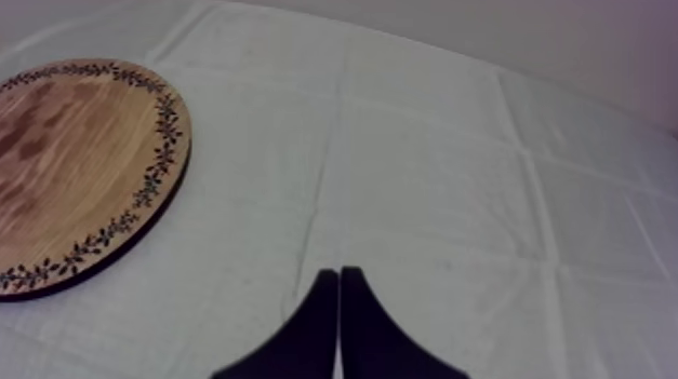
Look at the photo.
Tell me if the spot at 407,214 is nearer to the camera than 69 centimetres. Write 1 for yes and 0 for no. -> 1
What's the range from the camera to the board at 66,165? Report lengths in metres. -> The camera is 0.315 metres from the board at 66,165.
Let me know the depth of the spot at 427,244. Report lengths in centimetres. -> Around 34.3 centimetres.
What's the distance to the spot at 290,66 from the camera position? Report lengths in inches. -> 19.2 inches or so.
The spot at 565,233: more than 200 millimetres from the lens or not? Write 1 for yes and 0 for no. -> 1
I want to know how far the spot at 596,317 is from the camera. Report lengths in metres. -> 0.318 metres.
